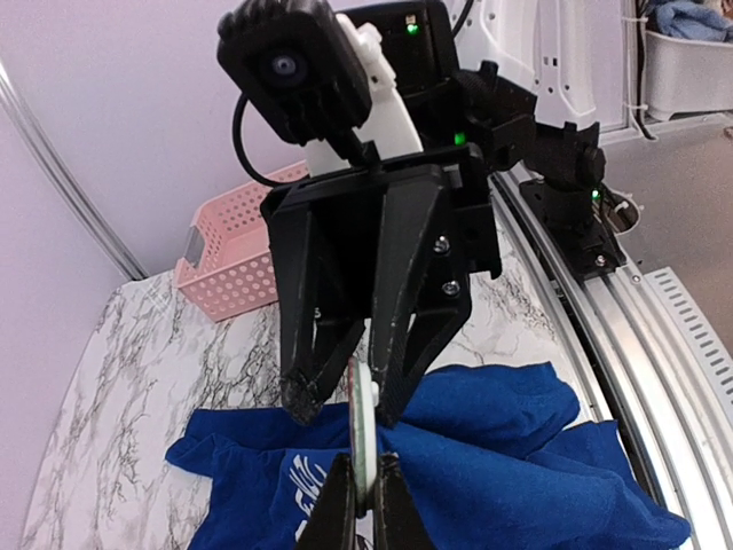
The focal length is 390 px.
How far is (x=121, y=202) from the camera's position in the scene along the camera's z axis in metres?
0.644

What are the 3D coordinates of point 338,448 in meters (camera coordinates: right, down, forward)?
(-0.021, 0.151, 0.306)

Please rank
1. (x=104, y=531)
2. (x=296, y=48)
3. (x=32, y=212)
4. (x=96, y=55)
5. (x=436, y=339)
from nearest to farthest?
(x=296, y=48)
(x=436, y=339)
(x=104, y=531)
(x=96, y=55)
(x=32, y=212)

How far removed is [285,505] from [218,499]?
73 mm

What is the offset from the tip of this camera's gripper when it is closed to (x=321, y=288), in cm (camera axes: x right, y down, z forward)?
(-1.7, -4.5, 6.4)

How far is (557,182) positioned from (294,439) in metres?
0.384

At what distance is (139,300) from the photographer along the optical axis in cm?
61.4

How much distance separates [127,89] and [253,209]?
299mm

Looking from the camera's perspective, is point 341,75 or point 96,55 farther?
point 96,55

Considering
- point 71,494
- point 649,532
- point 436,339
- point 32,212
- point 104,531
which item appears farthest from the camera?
point 32,212

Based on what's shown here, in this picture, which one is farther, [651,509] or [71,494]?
[71,494]

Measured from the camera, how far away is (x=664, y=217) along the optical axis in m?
0.399

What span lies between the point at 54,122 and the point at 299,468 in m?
0.702

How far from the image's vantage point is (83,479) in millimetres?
365

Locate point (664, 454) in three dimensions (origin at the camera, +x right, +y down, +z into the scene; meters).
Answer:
(0.249, 0.153, 0.231)

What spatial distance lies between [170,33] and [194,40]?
1.64 inches

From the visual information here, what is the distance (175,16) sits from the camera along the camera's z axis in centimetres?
44.4

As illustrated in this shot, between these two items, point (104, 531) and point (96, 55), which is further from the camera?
point (96, 55)

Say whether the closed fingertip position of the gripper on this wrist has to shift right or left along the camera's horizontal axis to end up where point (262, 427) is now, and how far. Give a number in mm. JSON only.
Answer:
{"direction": "left", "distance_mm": 97}

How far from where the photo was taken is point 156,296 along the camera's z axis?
1.992 ft

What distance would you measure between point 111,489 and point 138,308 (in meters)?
0.332

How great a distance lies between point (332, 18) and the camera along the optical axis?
0.099 metres

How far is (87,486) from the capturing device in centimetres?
35.6

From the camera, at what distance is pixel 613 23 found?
44.9 centimetres

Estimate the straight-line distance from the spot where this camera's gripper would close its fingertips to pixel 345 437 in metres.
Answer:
0.243

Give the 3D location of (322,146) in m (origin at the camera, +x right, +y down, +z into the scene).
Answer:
(-0.017, -0.052, 0.161)

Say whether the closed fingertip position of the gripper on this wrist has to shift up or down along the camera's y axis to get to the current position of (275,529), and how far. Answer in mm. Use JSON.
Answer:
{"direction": "down", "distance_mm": 167}
